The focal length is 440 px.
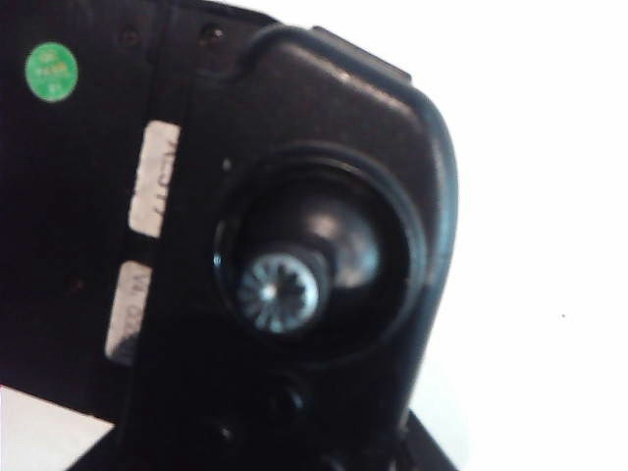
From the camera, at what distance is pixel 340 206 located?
7.2cm

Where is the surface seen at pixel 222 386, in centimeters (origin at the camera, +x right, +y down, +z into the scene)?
(-1.7, 2.7, 7.9)

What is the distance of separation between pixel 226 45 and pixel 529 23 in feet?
0.185

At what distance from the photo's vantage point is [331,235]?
7.1cm

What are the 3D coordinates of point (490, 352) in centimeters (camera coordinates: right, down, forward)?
(4.0, 2.8, 10.4)

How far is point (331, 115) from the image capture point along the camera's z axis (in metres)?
0.073

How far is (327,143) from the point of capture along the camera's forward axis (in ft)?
0.238

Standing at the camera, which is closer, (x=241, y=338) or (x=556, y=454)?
(x=241, y=338)

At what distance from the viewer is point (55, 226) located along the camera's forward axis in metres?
0.093

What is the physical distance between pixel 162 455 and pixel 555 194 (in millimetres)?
93

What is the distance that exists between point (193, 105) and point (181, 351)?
0.043m

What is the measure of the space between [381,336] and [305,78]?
44mm

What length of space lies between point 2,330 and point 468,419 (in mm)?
112

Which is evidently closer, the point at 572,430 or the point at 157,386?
the point at 157,386

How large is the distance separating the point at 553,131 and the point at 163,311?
8.2 centimetres

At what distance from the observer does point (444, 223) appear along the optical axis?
0.071 meters

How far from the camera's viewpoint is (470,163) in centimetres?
9.4

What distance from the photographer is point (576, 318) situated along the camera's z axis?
3.88 inches

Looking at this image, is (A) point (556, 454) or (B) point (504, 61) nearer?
(B) point (504, 61)

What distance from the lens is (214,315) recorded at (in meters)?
0.076

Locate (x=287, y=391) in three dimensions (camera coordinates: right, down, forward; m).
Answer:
(-0.006, 0.027, 0.076)
